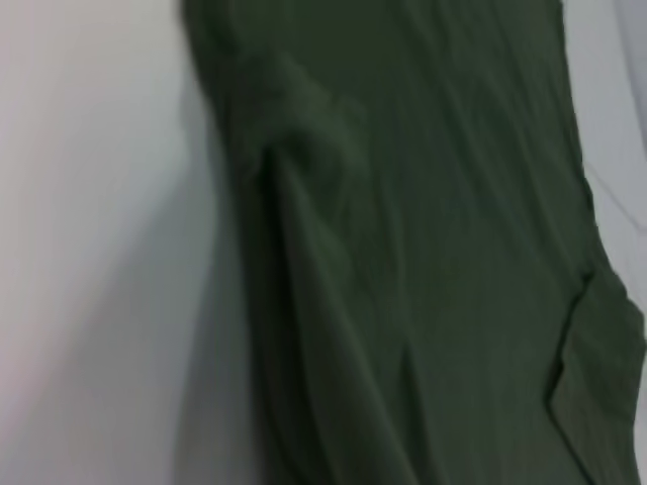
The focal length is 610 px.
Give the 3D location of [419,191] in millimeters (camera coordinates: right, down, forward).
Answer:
(60, -32, 361)

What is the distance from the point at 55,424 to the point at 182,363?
46mm

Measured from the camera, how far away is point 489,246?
0.42 m

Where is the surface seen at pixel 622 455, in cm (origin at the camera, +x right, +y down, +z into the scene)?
(25.2, 17.2, 51.2)

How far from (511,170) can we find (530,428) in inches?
7.76

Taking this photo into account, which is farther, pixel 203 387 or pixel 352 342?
pixel 352 342

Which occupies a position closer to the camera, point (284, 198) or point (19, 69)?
point (19, 69)

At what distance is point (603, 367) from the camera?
0.51m

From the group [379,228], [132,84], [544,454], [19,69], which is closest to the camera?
[19,69]

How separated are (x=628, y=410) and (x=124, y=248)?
1.571ft

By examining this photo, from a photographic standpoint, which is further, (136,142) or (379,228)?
(379,228)

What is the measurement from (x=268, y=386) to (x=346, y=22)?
0.21 m

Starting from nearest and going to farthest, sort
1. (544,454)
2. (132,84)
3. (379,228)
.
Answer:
(132,84), (379,228), (544,454)

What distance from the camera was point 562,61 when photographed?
0.69 metres

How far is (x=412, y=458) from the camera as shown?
0.939 feet

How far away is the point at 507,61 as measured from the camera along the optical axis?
54.8 centimetres

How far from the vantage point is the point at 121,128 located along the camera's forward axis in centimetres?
20.9

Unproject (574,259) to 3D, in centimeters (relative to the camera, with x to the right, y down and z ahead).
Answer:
(22.8, 1.1, 55.0)

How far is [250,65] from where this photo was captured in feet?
0.80

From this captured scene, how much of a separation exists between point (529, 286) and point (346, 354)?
0.26m

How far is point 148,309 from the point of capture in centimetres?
19.8

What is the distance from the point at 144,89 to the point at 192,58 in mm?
32

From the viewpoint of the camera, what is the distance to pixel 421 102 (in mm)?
394
